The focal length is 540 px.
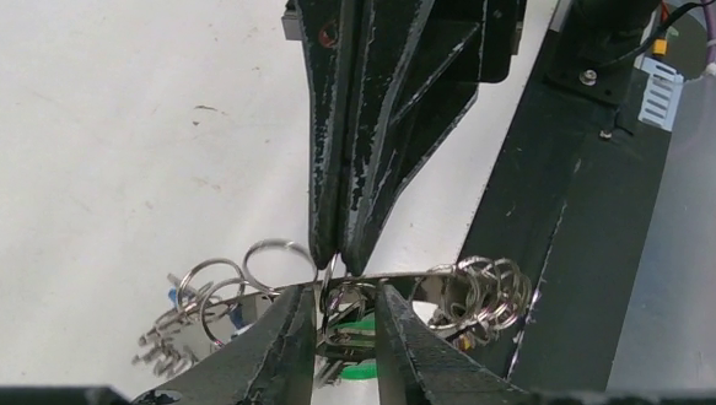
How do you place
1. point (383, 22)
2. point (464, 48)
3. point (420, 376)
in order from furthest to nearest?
point (464, 48) > point (383, 22) > point (420, 376)

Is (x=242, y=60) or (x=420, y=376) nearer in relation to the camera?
(x=420, y=376)

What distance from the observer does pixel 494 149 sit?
441 millimetres

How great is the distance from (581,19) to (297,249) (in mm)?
332

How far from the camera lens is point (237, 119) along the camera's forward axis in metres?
0.433

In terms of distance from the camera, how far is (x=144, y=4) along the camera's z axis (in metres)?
0.475

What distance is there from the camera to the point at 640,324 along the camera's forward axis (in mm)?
390

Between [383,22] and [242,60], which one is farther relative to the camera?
[242,60]

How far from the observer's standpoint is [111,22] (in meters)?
0.464

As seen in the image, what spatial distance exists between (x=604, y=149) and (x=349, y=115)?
0.386m

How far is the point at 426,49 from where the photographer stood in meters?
0.147

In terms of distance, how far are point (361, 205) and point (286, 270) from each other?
0.881 feet

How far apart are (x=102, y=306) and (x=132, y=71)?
198mm

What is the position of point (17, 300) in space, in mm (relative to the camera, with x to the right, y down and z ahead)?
(-237, 68, 361)

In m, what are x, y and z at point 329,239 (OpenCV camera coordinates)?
(-0.007, 0.009, 0.130)

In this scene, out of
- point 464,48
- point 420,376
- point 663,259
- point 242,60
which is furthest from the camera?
point 242,60

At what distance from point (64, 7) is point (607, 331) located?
519mm

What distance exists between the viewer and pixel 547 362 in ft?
1.222

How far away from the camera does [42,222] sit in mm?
386

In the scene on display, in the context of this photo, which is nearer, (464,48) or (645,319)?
(464,48)

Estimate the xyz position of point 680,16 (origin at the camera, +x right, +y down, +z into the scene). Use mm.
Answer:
(309, -178, 521)

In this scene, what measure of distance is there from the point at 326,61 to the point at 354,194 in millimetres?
31

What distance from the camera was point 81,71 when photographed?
442 mm
